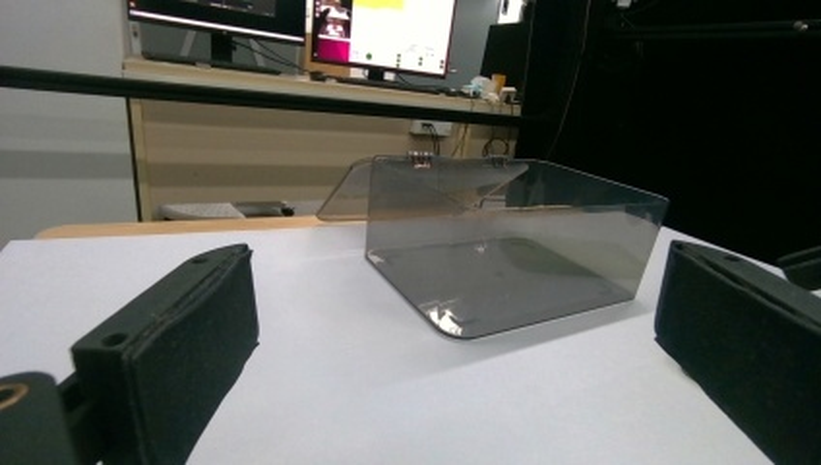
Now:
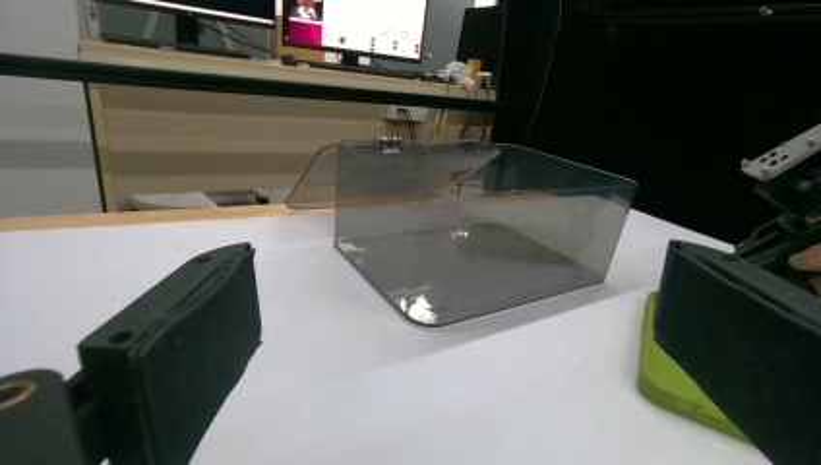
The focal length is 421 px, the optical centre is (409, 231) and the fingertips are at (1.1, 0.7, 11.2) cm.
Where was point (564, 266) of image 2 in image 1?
[593, 282]
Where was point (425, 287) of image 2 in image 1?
[455, 300]
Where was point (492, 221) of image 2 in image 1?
[522, 236]
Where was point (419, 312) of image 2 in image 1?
[449, 325]
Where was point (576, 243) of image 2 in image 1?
[605, 259]
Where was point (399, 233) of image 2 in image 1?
[430, 246]
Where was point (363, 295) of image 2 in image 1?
[394, 306]
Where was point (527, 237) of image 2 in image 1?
[556, 252]
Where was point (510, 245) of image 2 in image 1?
[539, 260]
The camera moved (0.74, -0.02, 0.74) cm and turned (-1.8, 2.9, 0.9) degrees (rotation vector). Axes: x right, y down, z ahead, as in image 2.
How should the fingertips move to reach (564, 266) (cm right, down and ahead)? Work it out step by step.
Same point in image 1: (593, 282)
Lens distortion: small
Without the rotation = (593, 282) rotated by (1.8, -2.9, -0.9) degrees = (568, 265)
Disparity in x = 568 - 564 = 4 px, too small to triangulate
Depth ≈ 35.0 cm
Right of the camera = (x - centre x) × depth / focal length = (564 - 409) × 35.0 / 421 = 12.9 cm
Down from the camera = (y - centre y) × depth / focal length = (266 - 231) × 35.0 / 421 = 2.9 cm
Offset = (right, down, depth) - fingertips = (12.9, 2.9, 35.0) - (1.1, 0.7, 11.2) = (11.8, 2.2, 23.8) cm
Would closing now pinch that exact spot? no
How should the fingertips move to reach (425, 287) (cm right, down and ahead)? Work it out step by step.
Same point in image 1: (455, 300)
Lens distortion: small
Without the rotation = (455, 300) rotated by (1.8, -2.9, -0.9) degrees = (434, 286)
Disparity in x = 434 - 425 = 9 px, too small to triangulate
Depth ≈ 28.3 cm
Right of the camera = (x - centre x) × depth / focal length = (425 - 409) × 28.3 / 421 = 1.1 cm
Down from the camera = (y - centre y) × depth / focal length = (287 - 231) × 28.3 / 421 = 3.8 cm
Offset = (right, down, depth) - fingertips = (1.1, 3.8, 28.3) - (1.1, 0.7, 11.2) = (0.0, 3.1, 17.1) cm
Would closing now pinch that exact spot? no
